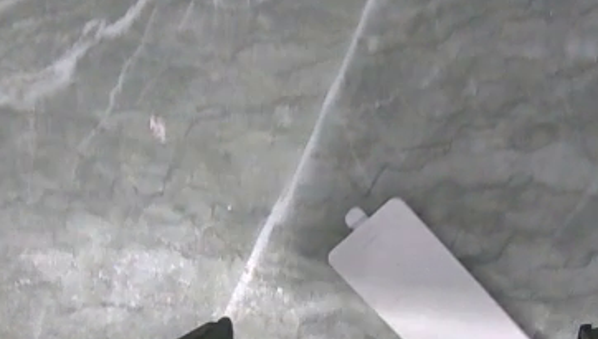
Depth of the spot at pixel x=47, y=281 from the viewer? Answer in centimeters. Roughly 19.7 centimeters.
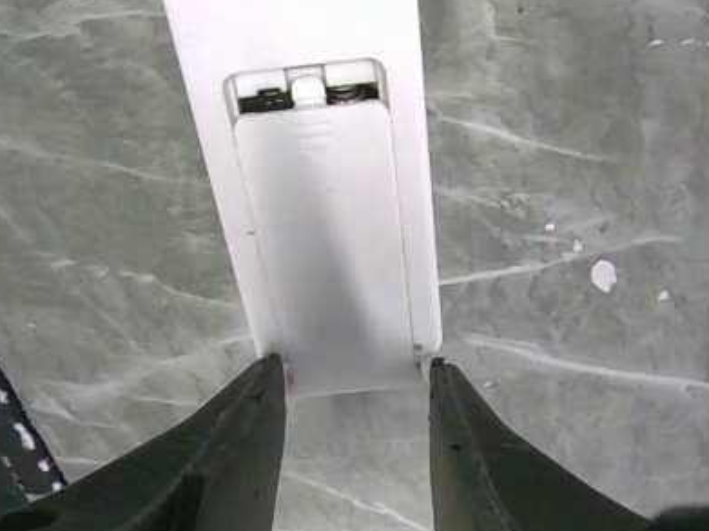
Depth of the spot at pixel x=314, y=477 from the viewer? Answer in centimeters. Roughly 20.2 centimeters.
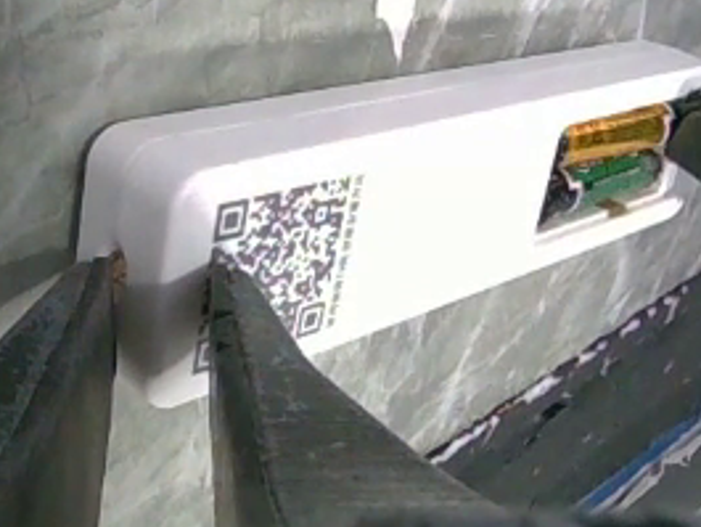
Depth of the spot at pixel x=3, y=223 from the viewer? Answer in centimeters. Roughly 14.7 centimeters.
